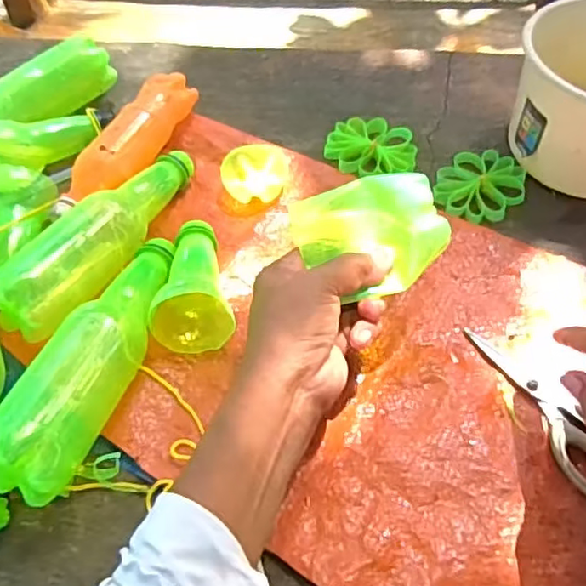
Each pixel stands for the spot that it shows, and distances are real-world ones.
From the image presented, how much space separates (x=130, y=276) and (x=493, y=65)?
1.395 ft

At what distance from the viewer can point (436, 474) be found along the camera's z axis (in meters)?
0.37

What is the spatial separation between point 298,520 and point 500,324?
19.3cm

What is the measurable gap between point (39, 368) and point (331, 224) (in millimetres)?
198

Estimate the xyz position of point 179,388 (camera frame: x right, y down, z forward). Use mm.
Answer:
(-74, 62, 411)

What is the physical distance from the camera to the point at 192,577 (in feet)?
0.95

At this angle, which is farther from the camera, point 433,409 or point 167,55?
point 167,55

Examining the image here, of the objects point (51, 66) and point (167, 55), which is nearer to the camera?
point (51, 66)

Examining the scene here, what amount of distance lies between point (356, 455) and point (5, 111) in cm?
42.3

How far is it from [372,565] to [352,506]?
3.2 centimetres

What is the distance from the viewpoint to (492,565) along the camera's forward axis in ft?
1.13

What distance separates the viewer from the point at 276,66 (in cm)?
62.7

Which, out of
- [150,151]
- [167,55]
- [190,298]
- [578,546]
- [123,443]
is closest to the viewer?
[578,546]

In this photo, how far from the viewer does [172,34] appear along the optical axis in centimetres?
116.3

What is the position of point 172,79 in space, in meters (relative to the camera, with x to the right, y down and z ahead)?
(-0.106, -0.188, 0.533)

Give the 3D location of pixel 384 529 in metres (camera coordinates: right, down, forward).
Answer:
(0.052, 0.132, 0.356)

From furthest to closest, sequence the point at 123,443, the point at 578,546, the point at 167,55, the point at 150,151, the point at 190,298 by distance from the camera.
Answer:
1. the point at 167,55
2. the point at 150,151
3. the point at 190,298
4. the point at 123,443
5. the point at 578,546

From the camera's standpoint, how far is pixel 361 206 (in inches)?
15.82

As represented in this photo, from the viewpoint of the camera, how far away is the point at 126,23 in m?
1.22

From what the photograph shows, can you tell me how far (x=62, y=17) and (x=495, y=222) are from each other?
1.11 meters

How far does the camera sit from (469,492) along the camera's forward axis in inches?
14.44

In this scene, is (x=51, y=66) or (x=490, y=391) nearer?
(x=490, y=391)

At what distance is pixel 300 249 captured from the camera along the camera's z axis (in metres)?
0.40
